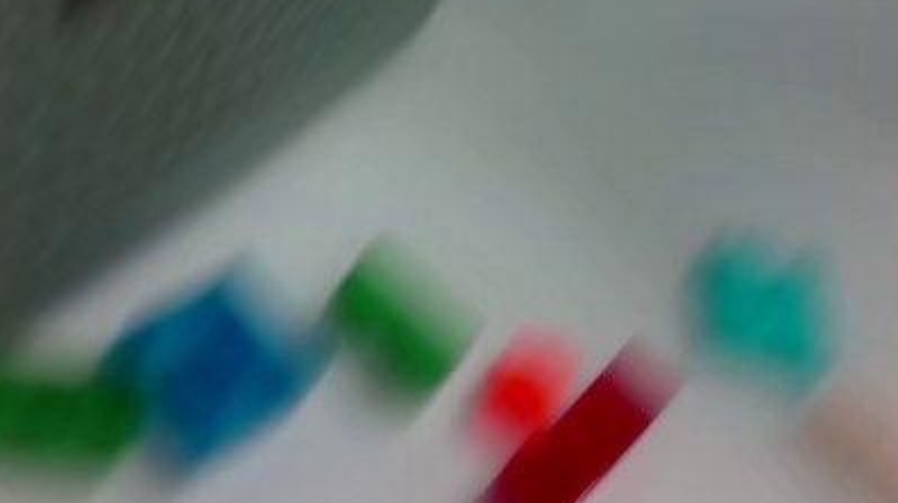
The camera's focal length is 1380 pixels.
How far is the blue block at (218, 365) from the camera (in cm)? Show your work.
Actual size ≈ 3.2 cm
Opposite edges: (170, 307), (265, 422)
Size in pixels = √((265 - 170)² + (422 - 307)²) = 149 px
Depth = focal length · actual size / size in pixels = 1380 · 3.2 / 149 = 29.6 cm
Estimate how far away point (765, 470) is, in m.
0.334
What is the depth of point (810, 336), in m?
0.359
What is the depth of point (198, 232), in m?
0.333
